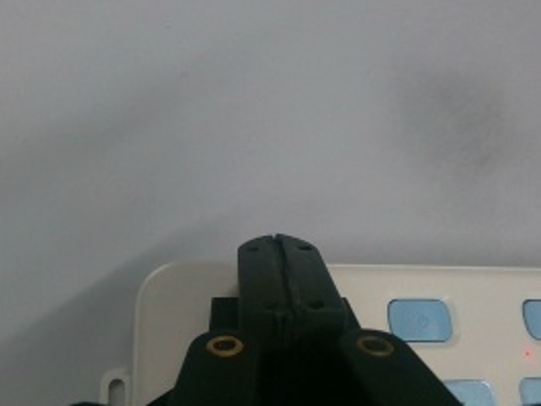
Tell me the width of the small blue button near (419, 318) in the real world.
1.1 centimeters

